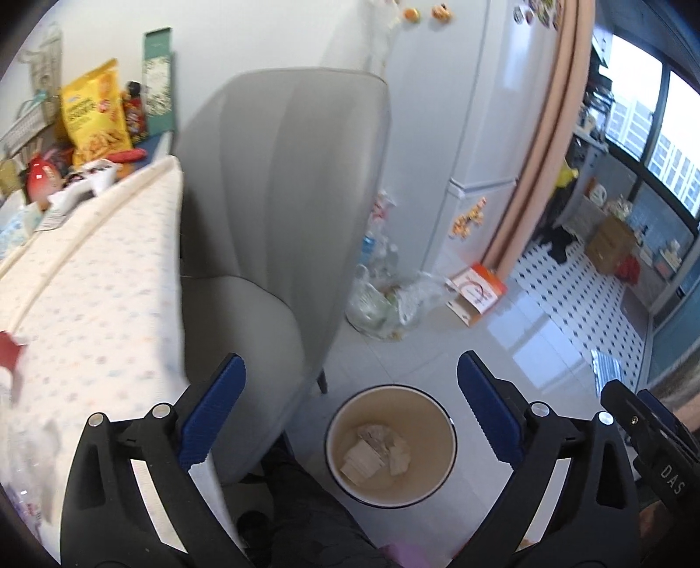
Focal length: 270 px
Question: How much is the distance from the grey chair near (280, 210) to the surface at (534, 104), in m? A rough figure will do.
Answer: Approx. 0.96 m.

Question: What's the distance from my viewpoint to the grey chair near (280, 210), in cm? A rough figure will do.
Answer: Approx. 46 cm.

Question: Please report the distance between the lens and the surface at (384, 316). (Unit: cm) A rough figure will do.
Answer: Approx. 96 cm.

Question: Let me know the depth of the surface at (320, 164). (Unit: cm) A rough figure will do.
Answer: Approx. 37 cm.

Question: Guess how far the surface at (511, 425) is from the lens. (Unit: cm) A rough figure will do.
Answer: Approx. 6 cm.

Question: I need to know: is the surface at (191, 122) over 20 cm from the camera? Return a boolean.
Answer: True

